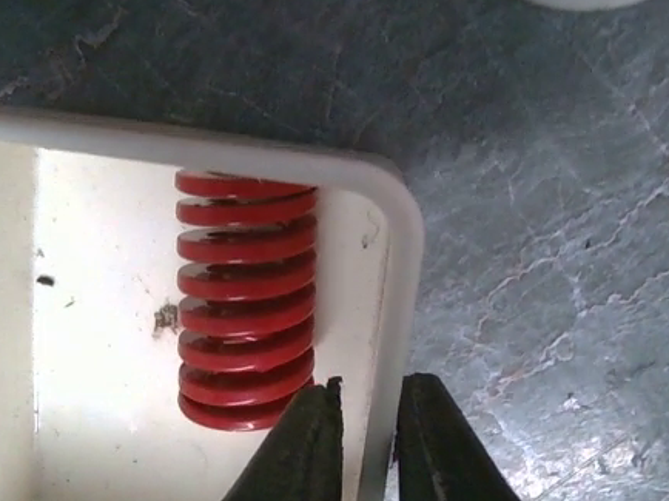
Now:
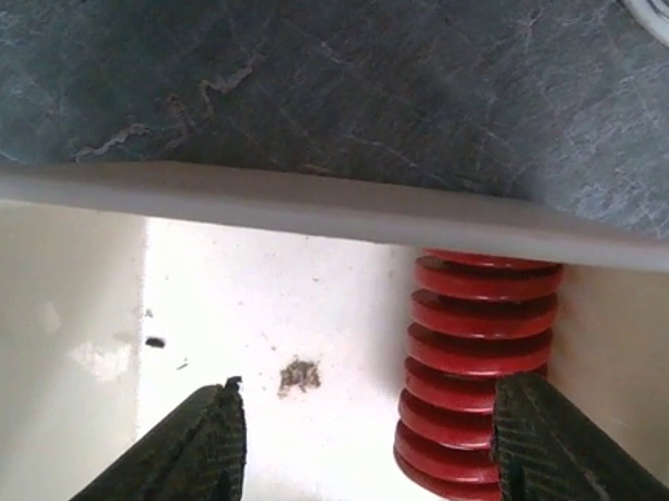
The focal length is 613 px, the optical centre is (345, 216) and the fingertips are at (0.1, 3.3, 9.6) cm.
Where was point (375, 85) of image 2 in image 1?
[228, 37]
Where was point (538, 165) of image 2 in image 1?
[386, 115]
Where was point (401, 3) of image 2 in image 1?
out of view
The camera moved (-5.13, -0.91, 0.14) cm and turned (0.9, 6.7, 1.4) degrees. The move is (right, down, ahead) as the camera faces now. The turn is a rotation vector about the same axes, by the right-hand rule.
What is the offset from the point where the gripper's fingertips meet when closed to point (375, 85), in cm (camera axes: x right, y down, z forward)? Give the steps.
Same point in image 1: (228, 37)
Lens distortion: small
Corrected for the turn = (228, 37) rotated by (-0.9, -6.7, -1.4) degrees = (148, 46)
Shift in x = 148 - 375 = -227 px
Pixels from centre = 148 - 345 = -197 px
Depth = (focal length * move right - pixels from centre * move ahead) / shift = (613 * (-5.13) - (-197) * 0.14) / (-227) = (-3144.69 - (-27.58)) / (-227) = -3117.11 / (-227) = 13.7 cm
Right of the camera = (x - centre x) * depth / focal length = (375 - 345) * 13.7 / 613 = 0.7 cm
Down from the camera = (y - centre y) * depth / focal length = (85 - 216) * 13.7 / 613 = -2.9 cm
From the fingertips = (right, down, depth) - fingertips = (0.7, -2.9, 13.7) - (0.1, 3.3, 9.6) = (0.6, -6.2, 4.1) cm
Is that point where the fingertips would close? no
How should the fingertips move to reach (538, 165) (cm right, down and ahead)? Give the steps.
Same point in image 1: (386, 115)
Lens distortion: small
Corrected for the turn = (386, 115) rotated by (-0.9, -6.7, -1.4) degrees = (312, 125)
Shift in x = 312 - 538 = -226 px
Pixels from centre = 312 - 345 = -33 px
Depth = (focal length * move right - pixels from centre * move ahead) / shift = (613 * (-5.13) - (-33) * 0.14) / (-226) = (-3144.69 - (-4.62)) / (-226) = -3140.07 / (-226) = 13.9 cm
Right of the camera = (x - centre x) * depth / focal length = (538 - 345) * 13.9 / 613 = 4.4 cm
Down from the camera = (y - centre y) * depth / focal length = (165 - 216) * 13.9 / 613 = -1.2 cm
From the fingertips = (right, down, depth) - fingertips = (4.4, -1.2, 13.9) - (0.1, 3.3, 9.6) = (4.3, -4.5, 4.3) cm
Is that point where the fingertips would close? no
